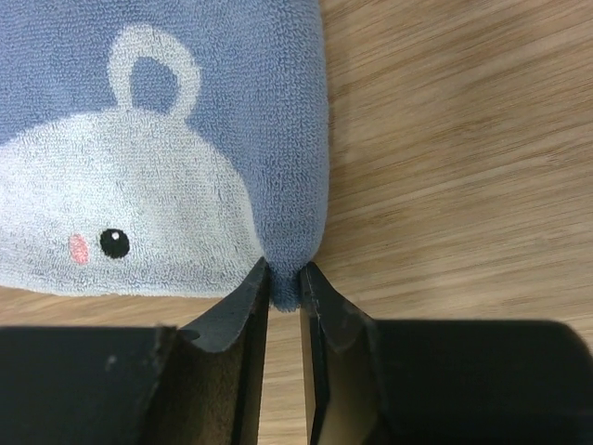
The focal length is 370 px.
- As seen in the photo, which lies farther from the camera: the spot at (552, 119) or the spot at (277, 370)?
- the spot at (277, 370)
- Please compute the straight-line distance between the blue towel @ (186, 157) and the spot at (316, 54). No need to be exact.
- 0.06 metres
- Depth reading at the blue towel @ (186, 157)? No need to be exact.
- 0.14 metres
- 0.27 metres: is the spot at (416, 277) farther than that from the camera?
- no
